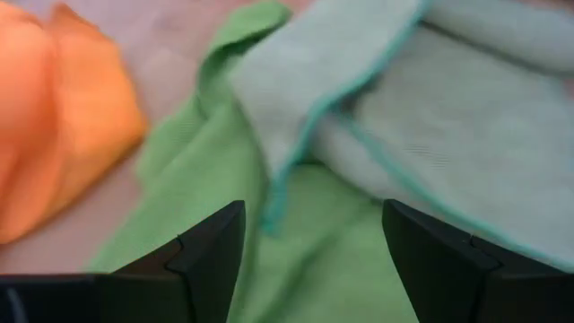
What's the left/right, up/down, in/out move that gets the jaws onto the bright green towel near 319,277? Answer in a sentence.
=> Shift 1 centimeter to the right, 5 centimeters down and 2 centimeters forward.
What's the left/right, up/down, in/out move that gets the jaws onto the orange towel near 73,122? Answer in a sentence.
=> Shift 15 centimeters to the left, 2 centimeters up and 9 centimeters forward.
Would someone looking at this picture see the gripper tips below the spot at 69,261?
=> No.
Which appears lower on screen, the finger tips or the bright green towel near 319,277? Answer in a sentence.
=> The bright green towel near 319,277 is lower in the 2D image.
